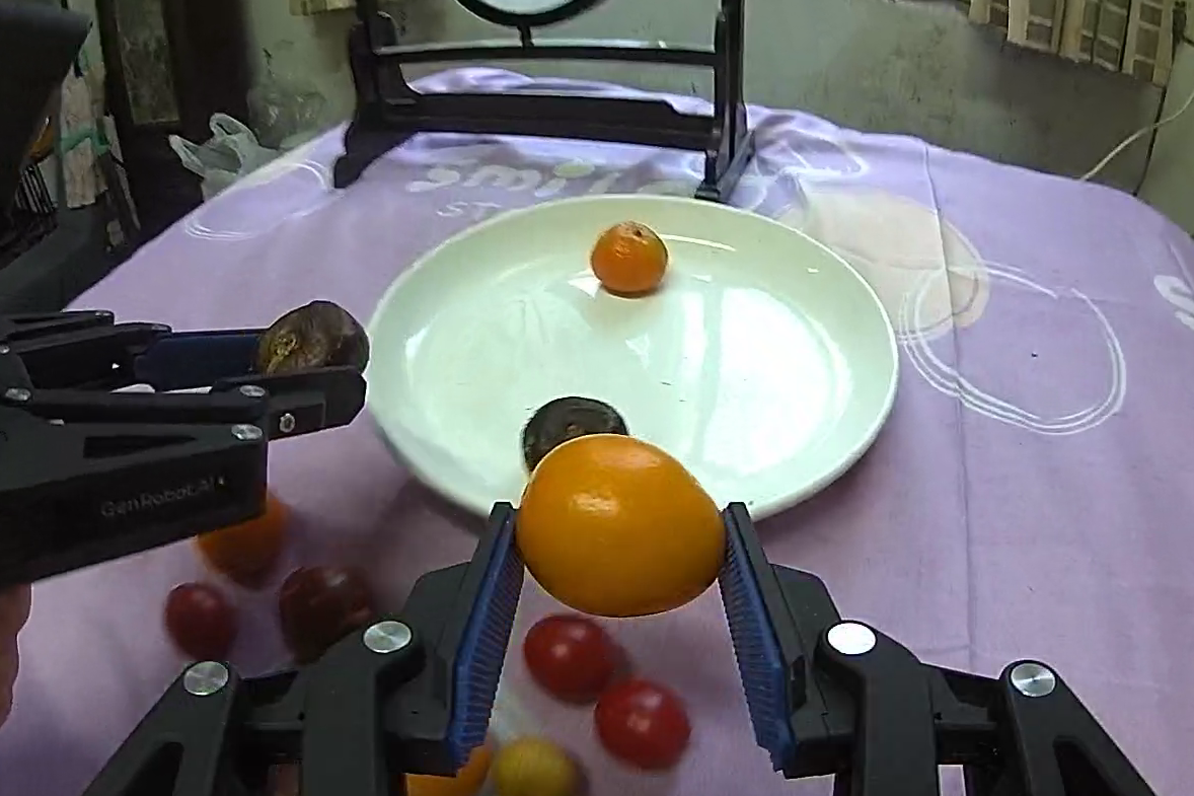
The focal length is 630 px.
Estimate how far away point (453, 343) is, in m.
0.322
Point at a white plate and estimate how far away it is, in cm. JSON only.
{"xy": [761, 364], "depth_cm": 30.4}
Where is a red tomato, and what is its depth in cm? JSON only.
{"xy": [644, 726], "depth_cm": 16.0}
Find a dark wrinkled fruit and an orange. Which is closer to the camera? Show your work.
Dark wrinkled fruit: at (576, 415), depth ~ 24.6 cm
Orange: at (620, 533), depth ~ 10.1 cm
Compare the depths: 10.1 < 24.6
Closer: orange
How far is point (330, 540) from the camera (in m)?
0.234
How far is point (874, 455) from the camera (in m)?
0.261
